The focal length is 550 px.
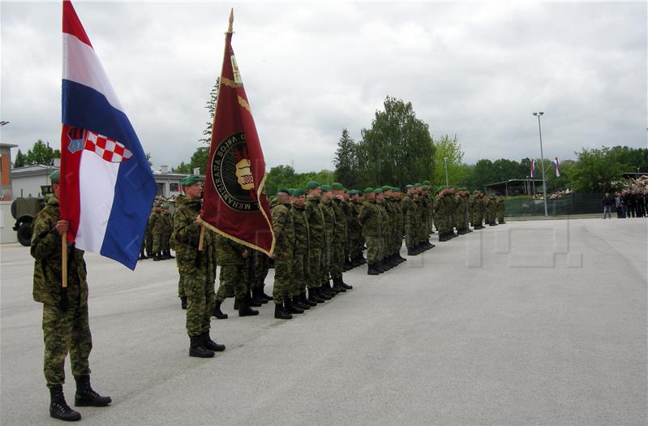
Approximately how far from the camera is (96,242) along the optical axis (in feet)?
15.1

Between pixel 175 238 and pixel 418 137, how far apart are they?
65.5 meters

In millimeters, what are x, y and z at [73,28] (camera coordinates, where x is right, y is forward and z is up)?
(-2155, 4699, 1583)

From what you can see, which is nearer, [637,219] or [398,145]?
[637,219]

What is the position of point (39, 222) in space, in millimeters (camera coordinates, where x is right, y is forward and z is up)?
(-2377, 4561, -81)

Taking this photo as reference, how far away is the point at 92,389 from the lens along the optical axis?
15.6 ft

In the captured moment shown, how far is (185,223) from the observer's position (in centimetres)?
623

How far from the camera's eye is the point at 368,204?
12.6 m

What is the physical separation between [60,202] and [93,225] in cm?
32

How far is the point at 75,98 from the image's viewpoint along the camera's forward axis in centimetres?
472

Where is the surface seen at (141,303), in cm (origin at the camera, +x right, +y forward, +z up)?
(-329, 984, -162)

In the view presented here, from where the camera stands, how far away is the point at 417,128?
69.8m

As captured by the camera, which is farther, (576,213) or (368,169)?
(368,169)

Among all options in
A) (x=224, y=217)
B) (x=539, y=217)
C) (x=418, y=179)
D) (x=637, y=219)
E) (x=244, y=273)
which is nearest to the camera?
(x=224, y=217)

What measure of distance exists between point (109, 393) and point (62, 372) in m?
0.64

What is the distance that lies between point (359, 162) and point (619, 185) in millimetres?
30933

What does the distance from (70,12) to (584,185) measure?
59942 millimetres

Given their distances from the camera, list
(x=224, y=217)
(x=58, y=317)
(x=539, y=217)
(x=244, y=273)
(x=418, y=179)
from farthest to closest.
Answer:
1. (x=418, y=179)
2. (x=539, y=217)
3. (x=244, y=273)
4. (x=224, y=217)
5. (x=58, y=317)

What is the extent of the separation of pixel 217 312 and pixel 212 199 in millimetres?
2652

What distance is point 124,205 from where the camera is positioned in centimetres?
484

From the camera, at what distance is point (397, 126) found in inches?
2791

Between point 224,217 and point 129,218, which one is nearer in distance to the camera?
point 129,218

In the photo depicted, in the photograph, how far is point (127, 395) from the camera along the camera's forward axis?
491 cm
